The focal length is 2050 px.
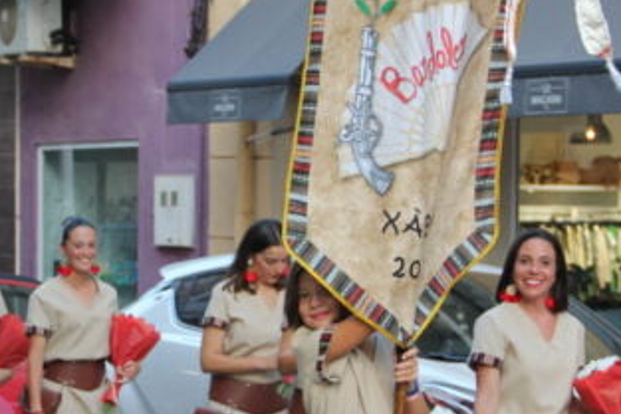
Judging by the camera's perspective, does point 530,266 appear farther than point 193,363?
No

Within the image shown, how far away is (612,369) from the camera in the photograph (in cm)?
789

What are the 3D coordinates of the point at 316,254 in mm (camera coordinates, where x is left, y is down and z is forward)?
(-17, 140, 6054)

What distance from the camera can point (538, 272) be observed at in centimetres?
776

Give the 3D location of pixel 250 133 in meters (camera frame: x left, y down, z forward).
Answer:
(0.54, -0.66, 18.53)

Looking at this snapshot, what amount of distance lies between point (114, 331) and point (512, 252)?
2.89m

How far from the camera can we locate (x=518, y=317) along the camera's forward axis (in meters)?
7.81

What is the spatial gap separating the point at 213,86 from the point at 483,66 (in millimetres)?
11513

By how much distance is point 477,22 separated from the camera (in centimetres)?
608

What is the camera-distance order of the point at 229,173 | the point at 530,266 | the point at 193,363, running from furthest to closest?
1. the point at 229,173
2. the point at 193,363
3. the point at 530,266

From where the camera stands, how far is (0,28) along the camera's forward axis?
2131 centimetres

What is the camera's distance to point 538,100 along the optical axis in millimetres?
14450

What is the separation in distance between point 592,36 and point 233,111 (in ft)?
36.8

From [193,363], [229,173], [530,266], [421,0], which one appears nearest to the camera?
[421,0]

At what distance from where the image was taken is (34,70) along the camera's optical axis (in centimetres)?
2171

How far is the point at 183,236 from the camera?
757 inches

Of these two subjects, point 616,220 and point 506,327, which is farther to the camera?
point 616,220

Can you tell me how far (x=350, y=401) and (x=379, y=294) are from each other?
1.52 ft

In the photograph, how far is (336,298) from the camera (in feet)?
20.1

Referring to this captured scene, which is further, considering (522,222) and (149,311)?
(522,222)

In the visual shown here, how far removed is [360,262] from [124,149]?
1457 centimetres

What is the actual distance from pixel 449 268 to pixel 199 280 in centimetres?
497

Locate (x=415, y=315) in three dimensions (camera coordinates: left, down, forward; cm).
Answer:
(-31, 32, 607)
